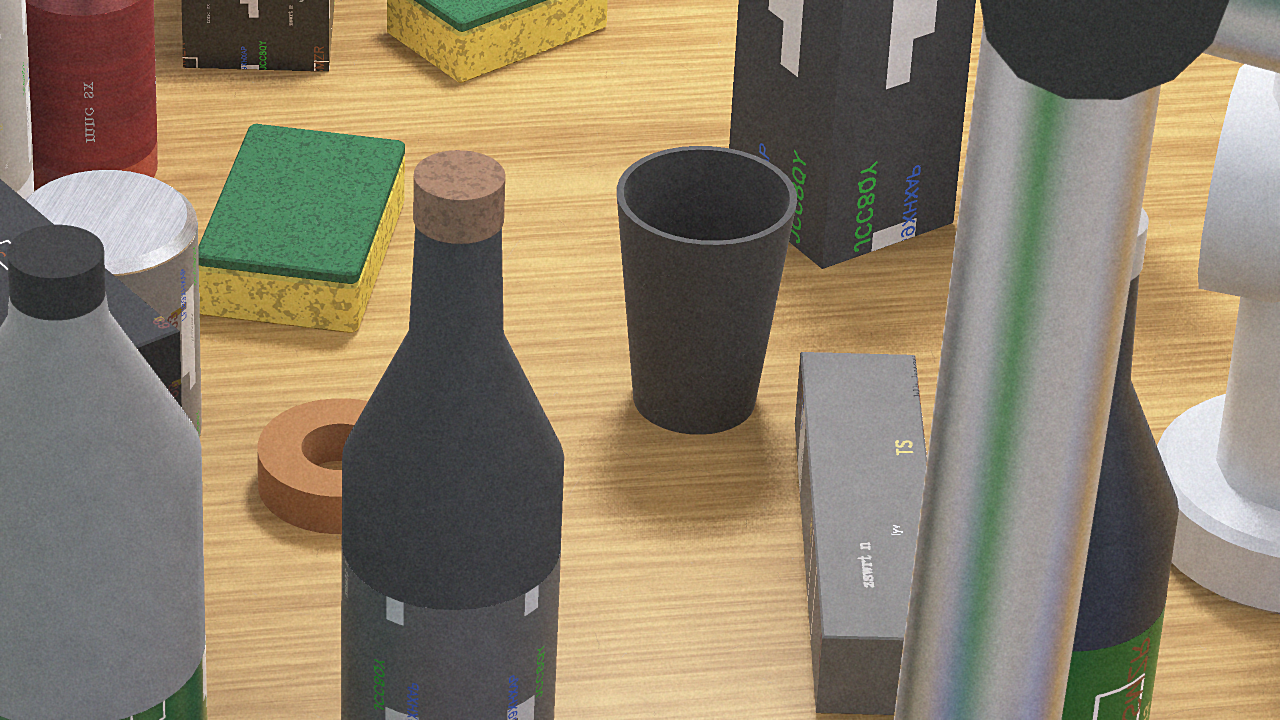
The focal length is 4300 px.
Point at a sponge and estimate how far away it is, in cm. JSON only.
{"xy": [301, 228], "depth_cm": 185.7}
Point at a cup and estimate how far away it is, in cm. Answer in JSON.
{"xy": [701, 281], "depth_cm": 174.6}
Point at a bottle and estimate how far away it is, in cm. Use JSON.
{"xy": [452, 488], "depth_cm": 143.5}
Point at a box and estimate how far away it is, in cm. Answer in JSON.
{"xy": [858, 520], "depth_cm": 169.4}
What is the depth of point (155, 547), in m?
1.368
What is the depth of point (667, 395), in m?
1.791
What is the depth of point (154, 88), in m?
1.923
